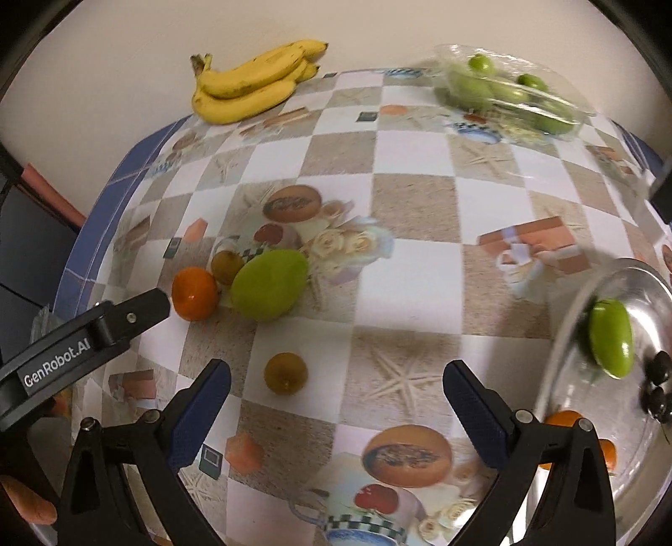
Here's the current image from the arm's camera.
Which has the lower depth value, the spot at pixel (x=402, y=249) or the spot at pixel (x=275, y=444)?
Answer:
The spot at pixel (x=275, y=444).
From the camera's point of view, is the spot at pixel (x=455, y=90) more than 40 cm away?
Answer:
No.
Compare the spot at pixel (x=141, y=385) with the spot at pixel (x=116, y=254): which one is closer to the camera?
Answer:
The spot at pixel (x=141, y=385).
